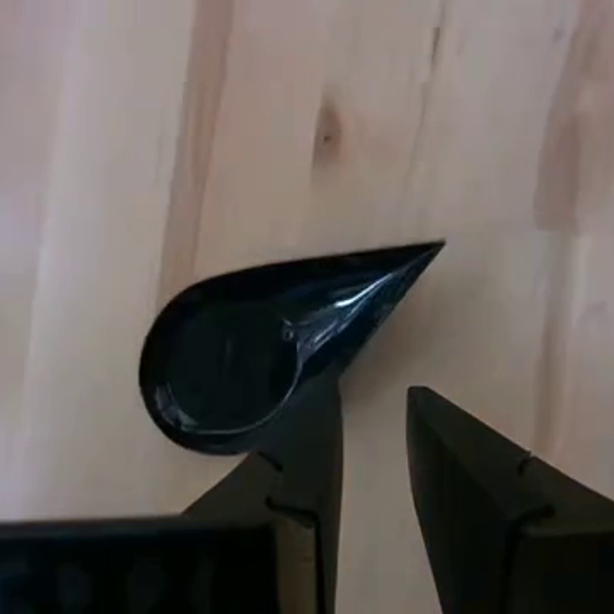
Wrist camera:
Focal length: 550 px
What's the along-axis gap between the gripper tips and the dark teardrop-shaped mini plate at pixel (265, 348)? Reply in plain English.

Something like 0.038 m.

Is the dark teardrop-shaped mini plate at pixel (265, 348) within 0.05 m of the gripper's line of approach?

Yes

